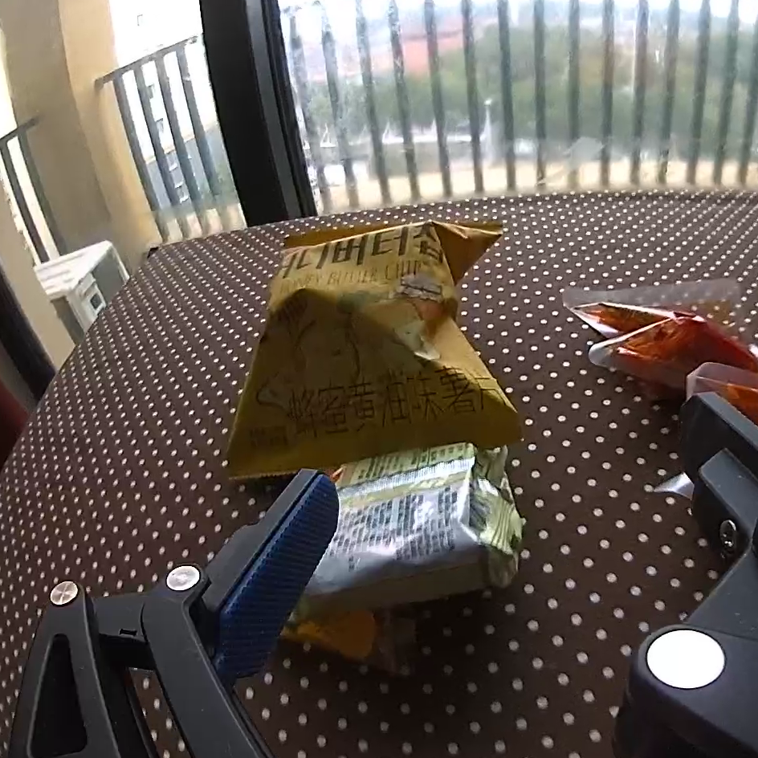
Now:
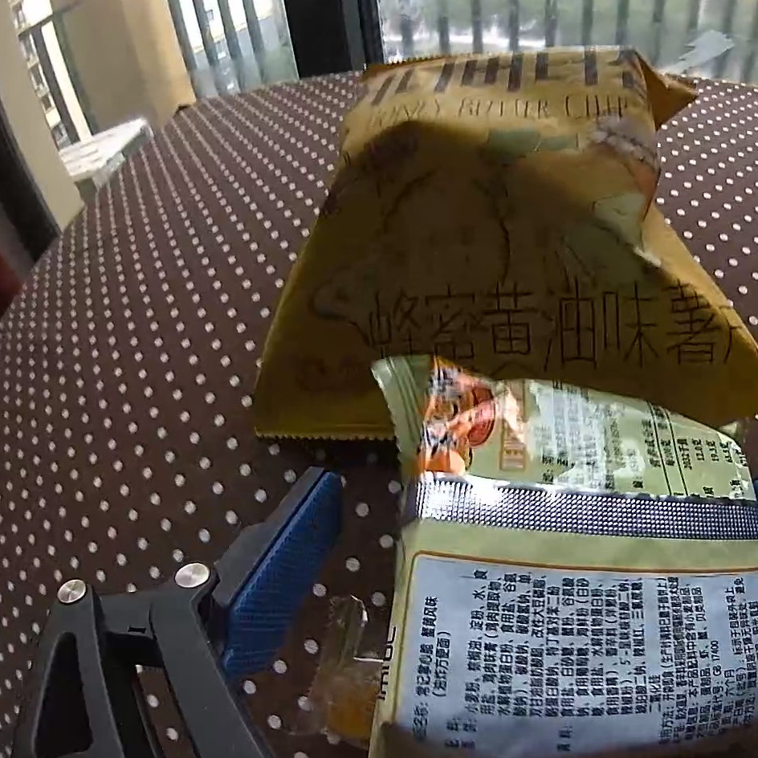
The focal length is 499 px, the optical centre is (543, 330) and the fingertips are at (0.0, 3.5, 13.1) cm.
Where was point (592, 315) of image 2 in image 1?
[404, 392]
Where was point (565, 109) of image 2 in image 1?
[385, 273]
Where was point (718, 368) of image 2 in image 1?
[479, 414]
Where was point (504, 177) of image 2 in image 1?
[350, 319]
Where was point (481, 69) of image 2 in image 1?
[343, 249]
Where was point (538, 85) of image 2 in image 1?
[372, 259]
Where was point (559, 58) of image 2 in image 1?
[386, 236]
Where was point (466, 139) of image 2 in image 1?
[331, 299]
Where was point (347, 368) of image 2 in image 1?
[279, 433]
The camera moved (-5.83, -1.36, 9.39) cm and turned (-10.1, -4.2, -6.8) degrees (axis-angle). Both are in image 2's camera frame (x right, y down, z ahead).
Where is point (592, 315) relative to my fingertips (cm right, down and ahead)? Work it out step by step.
Match in image 1: (404, 392)
Lens distortion: small
With the camera's turn undone = (404, 392) rotated by (10.1, 4.2, 6.8) degrees = (442, 289)
Disparity in x = 442 − 592 = -150 px
Pixels from centre = 442 − 543 = -101 px
Depth = (focal length × move right − pixels from centre × move ahead) ÷ disparity = (499 × (-5.83) − (-101) × 9.39) ÷ (-150) = (-2909.17 − (-948.39)) ÷ (-150) = -1960.78 ÷ (-150) = 13.1 cm
Right of the camera = (x − centre x) × depth ÷ focal length = (592 − 543) × 13.1 ÷ 499 = 1.3 cm
Down from the camera = (y − centre y) × depth ÷ focal length = (315 − 330) × 13.1 ÷ 499 = -0.4 cm
From the fingertips = (right, down, depth) − fingertips = (1.3, -0.4, 13.1) − (0.0, 3.5, 13.1) = (1.3, -3.9, 0.0) cm
Would closing now pinch that exact spot? no
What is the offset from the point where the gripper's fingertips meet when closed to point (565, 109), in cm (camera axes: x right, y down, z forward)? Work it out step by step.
Match in image 1: (385, 273)
Lens distortion: too large to triangulate
Depth ≈ 12.8 cm
Right of the camera ≈ 0.6 cm
Down from the camera ≈ -6.1 cm
From the fingertips = (right, down, depth) − fingertips = (0.6, -6.1, 12.8) − (0.0, 3.5, 13.1) = (0.6, -9.6, -0.3) cm
Would closing now pinch that exact spot? no
